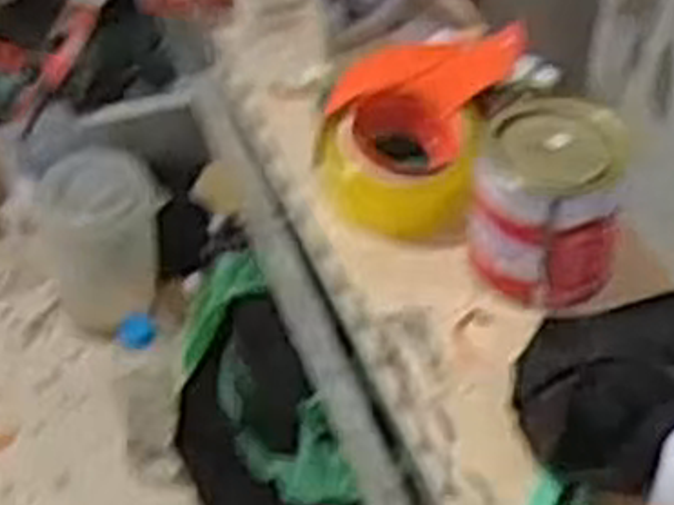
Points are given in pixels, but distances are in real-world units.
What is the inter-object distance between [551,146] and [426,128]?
14.2 centimetres

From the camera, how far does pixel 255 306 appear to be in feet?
4.837

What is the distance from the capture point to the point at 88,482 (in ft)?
4.927

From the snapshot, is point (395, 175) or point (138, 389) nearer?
point (395, 175)

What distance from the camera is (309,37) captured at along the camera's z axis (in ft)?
3.678

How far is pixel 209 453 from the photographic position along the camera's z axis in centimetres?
150.2

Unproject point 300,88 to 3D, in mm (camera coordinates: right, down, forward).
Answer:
(-30, -134, 1144)

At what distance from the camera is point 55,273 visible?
169.6 centimetres

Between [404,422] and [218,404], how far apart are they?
0.571 m

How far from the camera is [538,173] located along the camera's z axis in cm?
90.3

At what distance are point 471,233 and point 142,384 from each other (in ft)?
2.170

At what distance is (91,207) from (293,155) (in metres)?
0.595

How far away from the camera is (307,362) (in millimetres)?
1008

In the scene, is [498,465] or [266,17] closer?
[498,465]

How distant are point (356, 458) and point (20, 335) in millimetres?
848

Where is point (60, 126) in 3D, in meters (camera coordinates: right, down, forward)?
(-0.321, -0.147, 1.632)

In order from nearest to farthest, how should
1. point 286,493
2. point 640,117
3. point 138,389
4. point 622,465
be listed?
1. point 622,465
2. point 640,117
3. point 286,493
4. point 138,389

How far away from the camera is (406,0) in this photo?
1.189 metres

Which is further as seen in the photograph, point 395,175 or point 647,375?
point 395,175

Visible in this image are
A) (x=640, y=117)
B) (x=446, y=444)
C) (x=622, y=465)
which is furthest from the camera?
(x=640, y=117)

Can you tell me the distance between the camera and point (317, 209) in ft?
3.442

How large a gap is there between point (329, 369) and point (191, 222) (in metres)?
0.747

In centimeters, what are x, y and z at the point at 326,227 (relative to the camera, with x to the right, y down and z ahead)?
(-0.8, -1.8, 104.5)
